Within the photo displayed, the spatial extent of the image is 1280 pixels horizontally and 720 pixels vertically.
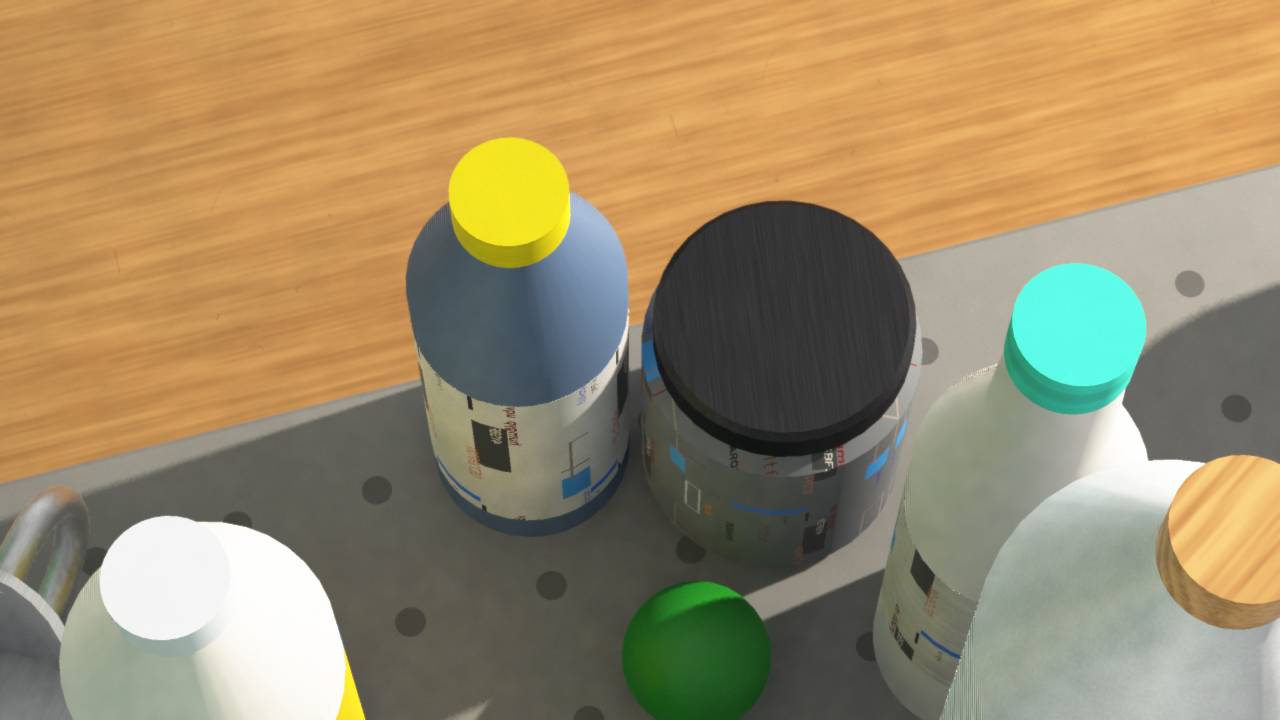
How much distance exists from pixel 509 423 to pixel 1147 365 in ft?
0.715

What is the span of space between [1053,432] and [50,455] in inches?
44.57

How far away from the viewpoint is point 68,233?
1.805m

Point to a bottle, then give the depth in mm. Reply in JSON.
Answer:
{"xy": [522, 343], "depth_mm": 788}

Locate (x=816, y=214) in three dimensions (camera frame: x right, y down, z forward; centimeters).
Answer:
(4.8, -4.0, 83.8)

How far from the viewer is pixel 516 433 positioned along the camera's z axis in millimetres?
831

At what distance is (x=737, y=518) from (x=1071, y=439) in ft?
0.575

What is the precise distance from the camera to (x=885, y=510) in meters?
0.912

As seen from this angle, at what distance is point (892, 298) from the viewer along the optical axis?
82.8 cm

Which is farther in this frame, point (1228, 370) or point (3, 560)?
point (1228, 370)

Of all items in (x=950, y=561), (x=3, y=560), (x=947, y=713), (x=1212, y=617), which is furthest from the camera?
(x=3, y=560)

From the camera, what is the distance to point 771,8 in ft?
6.114

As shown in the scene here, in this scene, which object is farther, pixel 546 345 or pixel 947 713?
pixel 546 345

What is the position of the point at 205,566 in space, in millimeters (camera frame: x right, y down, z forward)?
(-100, 48, 703)

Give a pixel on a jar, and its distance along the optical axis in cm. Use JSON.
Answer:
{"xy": [777, 382], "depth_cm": 81.9}

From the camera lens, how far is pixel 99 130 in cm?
183.1

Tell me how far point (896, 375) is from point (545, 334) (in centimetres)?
9.9

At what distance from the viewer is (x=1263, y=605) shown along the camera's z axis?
576mm

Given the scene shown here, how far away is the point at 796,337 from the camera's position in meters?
0.824
